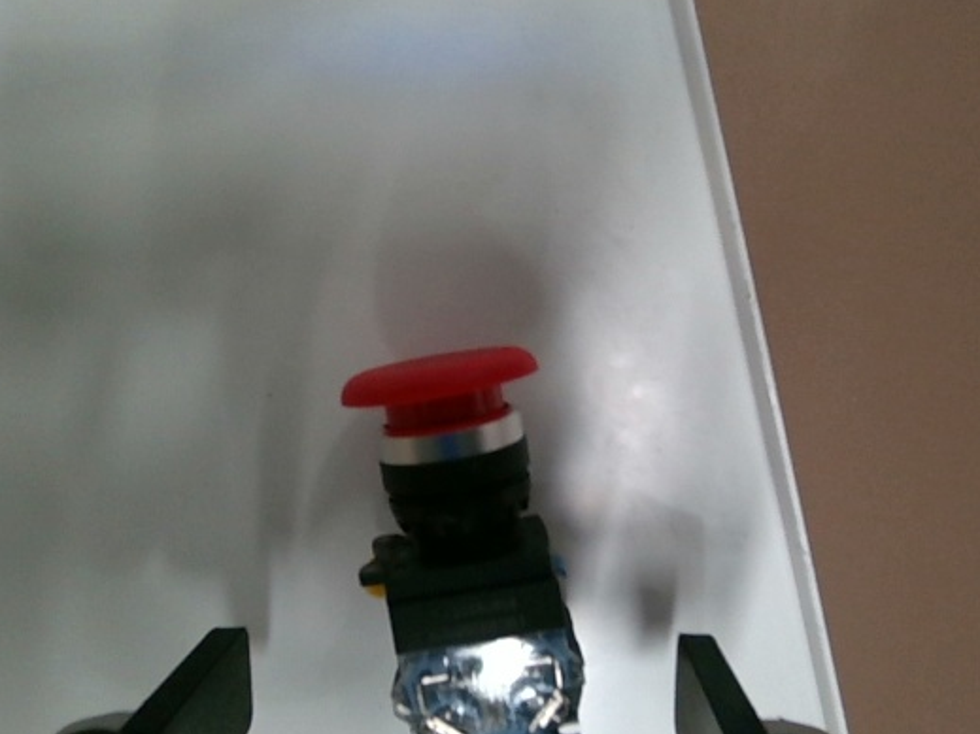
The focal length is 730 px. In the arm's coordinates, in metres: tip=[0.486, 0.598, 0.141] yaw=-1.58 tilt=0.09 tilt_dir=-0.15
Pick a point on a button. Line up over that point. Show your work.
Button: at (457, 553)
Spot straight below the gripper: (470, 651)
Error right in the image ≈ -0.001 m
Error up in the image ≈ 0.029 m
Image right, in the arm's axes = (cos(yaw), sin(yaw)) = (cos(-1.58), sin(-1.58)) = (-0.009, -1.000)
Image up, in the arm's axes = (-sin(yaw), cos(yaw)) = (1.000, -0.009)
Move = error right × image right + error up × image up = -0.001 × (-0.009, -1.000) + 0.029 × (1.000, -0.009) = (0.029, 0.001) m
Target = tip + move = (0.486, 0.598) + (0.029, 0.001) = (0.515, 0.599) m
Length of the move = √(0.029² + 0.001²) = 0.029 m
Lined up before moving (within 0.02 m)? 0.029 ≥ 0.02, so no
